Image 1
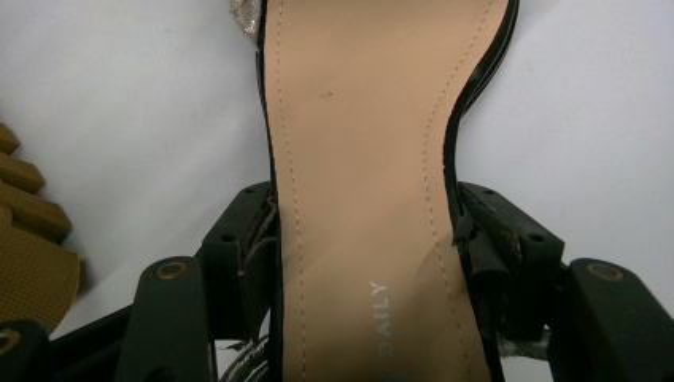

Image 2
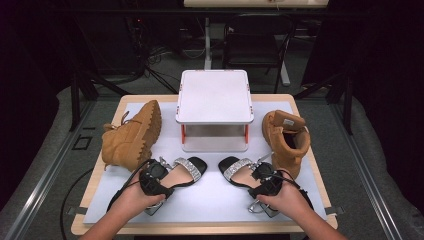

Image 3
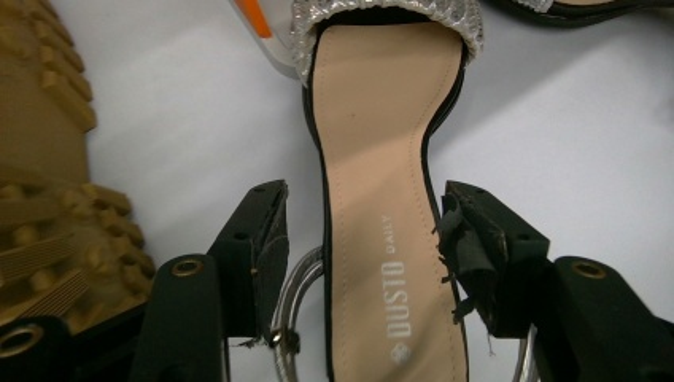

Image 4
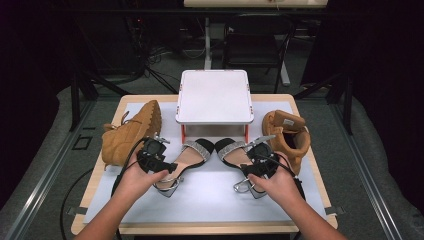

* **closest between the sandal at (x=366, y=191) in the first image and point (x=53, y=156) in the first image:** The sandal at (x=366, y=191) in the first image.
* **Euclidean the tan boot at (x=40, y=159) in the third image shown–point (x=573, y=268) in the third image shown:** 19 cm.
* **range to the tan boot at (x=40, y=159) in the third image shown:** 14 cm.
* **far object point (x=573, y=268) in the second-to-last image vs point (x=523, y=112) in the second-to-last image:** Point (x=523, y=112) in the second-to-last image.
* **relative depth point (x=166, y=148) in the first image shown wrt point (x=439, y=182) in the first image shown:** 4 cm.
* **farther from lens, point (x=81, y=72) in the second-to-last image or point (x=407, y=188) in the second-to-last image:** Point (x=81, y=72) in the second-to-last image.
